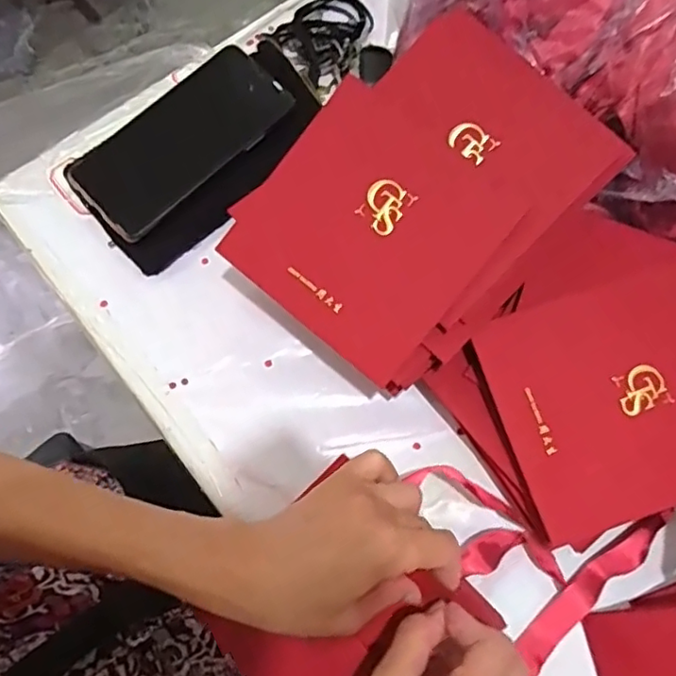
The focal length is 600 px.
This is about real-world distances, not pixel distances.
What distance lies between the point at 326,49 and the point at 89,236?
243mm

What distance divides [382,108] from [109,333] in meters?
0.243

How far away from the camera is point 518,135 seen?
0.362 m

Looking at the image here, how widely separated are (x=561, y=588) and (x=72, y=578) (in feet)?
1.122

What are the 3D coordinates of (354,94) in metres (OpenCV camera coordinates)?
(0.010, -0.150, 0.370)

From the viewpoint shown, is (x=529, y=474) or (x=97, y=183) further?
(x=97, y=183)

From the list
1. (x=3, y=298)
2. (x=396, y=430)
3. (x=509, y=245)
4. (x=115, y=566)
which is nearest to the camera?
(x=115, y=566)

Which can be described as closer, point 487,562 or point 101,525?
point 101,525

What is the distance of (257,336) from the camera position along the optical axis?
434 mm

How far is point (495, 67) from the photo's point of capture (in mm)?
375

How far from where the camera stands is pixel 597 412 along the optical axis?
0.369 meters

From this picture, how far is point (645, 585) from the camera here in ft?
1.264

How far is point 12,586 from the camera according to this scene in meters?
0.389

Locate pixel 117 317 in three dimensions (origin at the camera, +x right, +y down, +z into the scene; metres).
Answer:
(-0.161, -0.015, 0.435)

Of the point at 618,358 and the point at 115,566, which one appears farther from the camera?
the point at 618,358

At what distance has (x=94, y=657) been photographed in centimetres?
37.9

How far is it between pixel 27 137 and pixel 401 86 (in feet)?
1.302

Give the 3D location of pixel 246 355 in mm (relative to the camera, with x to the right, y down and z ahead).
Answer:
(-65, 13, 429)

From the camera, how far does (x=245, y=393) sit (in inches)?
16.54

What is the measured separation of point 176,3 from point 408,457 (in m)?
1.599

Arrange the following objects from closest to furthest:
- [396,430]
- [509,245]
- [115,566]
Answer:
1. [115,566]
2. [509,245]
3. [396,430]

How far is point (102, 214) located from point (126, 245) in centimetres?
2.8

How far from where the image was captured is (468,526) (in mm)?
397
